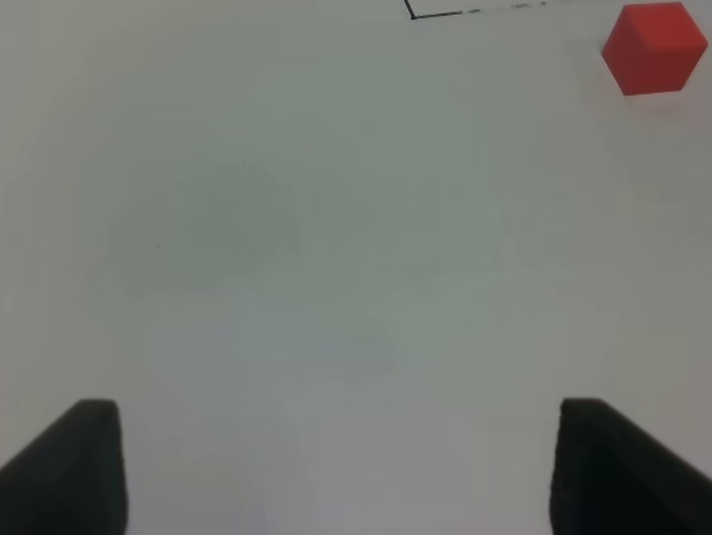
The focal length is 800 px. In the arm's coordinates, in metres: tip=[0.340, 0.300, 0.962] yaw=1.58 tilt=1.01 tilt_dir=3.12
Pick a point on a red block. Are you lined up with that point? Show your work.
Red block: pixel (655, 45)
Where the gripper would land if lowered straight down: below the image
Error right in the image ≈ 0.201 m
Error up in the image ≈ 0.307 m
Image right, in the arm's axes = (cos(yaw), sin(yaw)) = (cos(1.58), sin(1.58)) = (-0.009, 1.000)
Image up, in the arm's axes = (-sin(yaw), cos(yaw)) = (-1.000, -0.009)
Move = error right × image right + error up × image up = 0.201 × (-0.009, 1.000) + 0.307 × (-1.000, -0.009) = (-0.309, 0.198) m
New position = tip + move = (0.340, 0.300) + (-0.309, 0.198) = (0.031, 0.498) m
Length of the move = √((-0.309)² + 0.198²) = 0.367 m
Lined up (within 0.02 m)? 0.367 ≥ 0.02, so no
